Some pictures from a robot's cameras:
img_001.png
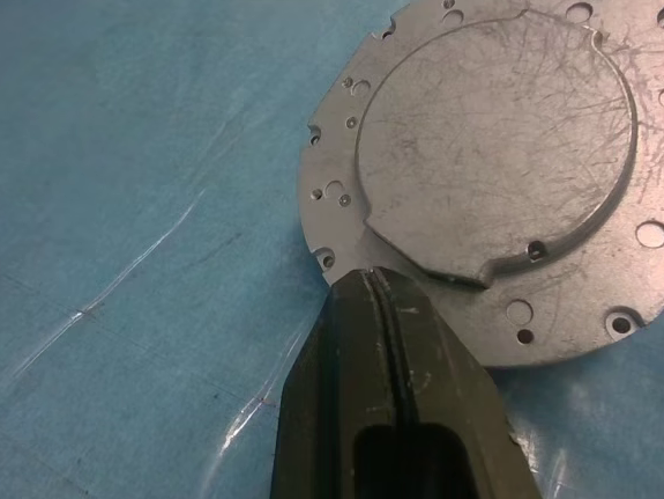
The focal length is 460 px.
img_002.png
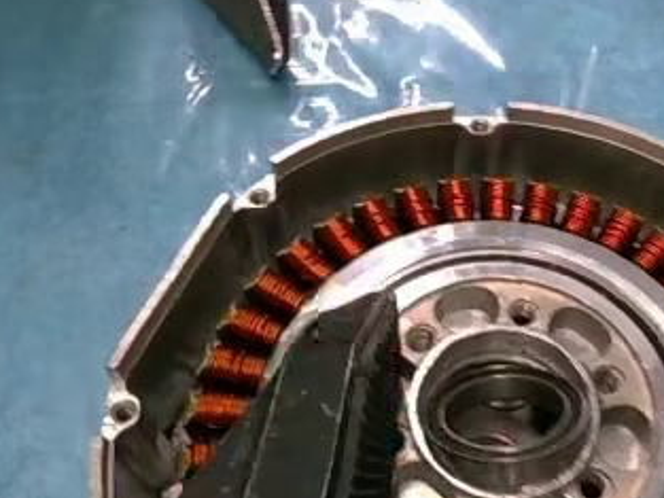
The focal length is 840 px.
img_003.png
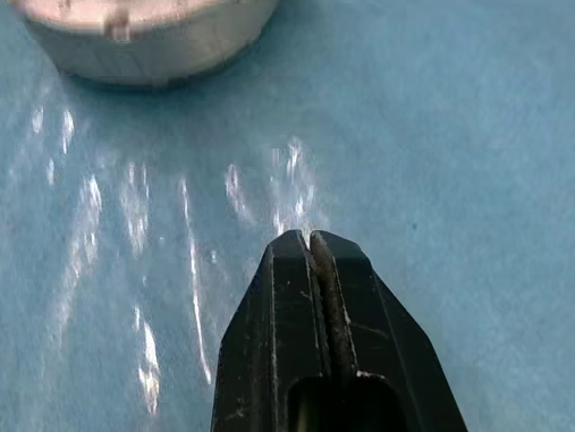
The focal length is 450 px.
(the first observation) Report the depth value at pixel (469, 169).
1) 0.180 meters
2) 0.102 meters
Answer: 2
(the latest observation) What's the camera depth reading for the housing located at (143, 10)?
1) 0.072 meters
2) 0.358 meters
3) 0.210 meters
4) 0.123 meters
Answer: 4
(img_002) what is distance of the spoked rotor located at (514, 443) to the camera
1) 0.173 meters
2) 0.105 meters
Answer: 2
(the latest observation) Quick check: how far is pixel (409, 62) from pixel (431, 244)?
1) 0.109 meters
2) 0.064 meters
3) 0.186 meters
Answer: 2
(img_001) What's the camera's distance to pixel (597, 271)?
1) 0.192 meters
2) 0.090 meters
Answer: 2
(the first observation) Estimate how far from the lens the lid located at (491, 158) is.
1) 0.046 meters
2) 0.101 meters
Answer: 2
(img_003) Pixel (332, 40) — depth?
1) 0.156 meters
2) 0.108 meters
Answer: 1
